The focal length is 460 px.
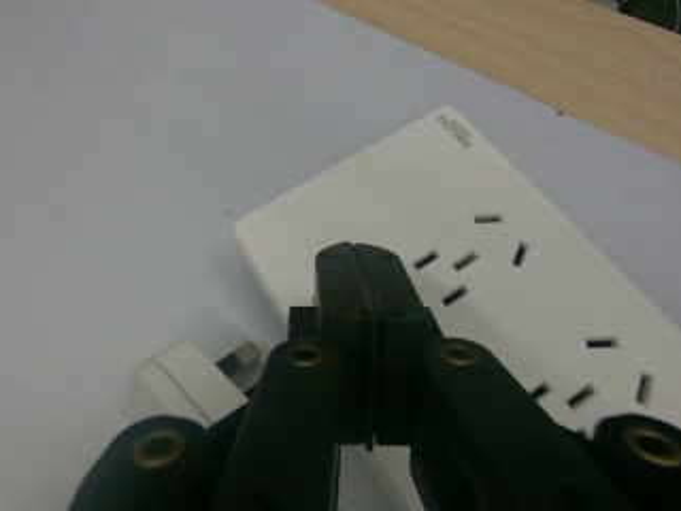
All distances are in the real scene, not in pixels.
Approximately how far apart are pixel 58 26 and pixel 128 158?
8.6cm

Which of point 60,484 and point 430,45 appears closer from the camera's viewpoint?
point 60,484

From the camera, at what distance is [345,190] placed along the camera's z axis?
14.0cm

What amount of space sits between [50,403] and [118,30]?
0.159 m

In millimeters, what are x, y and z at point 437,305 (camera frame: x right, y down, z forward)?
(26, 13, 126)

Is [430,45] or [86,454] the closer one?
[86,454]

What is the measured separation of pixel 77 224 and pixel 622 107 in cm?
21.2

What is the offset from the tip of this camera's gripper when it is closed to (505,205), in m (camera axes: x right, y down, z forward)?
(0.046, -0.021, 0.026)

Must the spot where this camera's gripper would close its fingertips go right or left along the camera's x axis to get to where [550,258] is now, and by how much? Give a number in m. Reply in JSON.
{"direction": "right", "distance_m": 0.056}

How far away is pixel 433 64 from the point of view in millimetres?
193

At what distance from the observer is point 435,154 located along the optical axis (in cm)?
14.5

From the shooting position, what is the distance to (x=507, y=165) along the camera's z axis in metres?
0.143

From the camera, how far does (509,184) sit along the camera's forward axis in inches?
5.56

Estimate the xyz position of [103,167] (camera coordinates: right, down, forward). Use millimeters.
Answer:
(-91, -34, 171)

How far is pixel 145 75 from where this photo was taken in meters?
0.190

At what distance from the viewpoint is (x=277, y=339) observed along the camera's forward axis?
0.481 ft

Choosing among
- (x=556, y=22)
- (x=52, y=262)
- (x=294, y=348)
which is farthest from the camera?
(x=556, y=22)

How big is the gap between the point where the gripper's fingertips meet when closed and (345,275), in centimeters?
2.4

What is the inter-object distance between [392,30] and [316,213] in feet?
0.362

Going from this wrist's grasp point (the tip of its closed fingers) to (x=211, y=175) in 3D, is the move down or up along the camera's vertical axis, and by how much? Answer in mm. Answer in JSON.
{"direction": "up", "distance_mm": 36}

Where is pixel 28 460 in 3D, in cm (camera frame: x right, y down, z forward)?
(-9.2, 6.1, 13.1)

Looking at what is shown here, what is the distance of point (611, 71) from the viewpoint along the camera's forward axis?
0.639 ft

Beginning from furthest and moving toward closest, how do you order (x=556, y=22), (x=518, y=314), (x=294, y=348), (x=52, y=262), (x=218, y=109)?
(x=556, y=22) → (x=218, y=109) → (x=52, y=262) → (x=518, y=314) → (x=294, y=348)

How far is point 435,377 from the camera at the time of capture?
0.219ft

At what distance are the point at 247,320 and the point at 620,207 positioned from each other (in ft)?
0.440

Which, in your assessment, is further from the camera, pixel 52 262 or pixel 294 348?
pixel 52 262
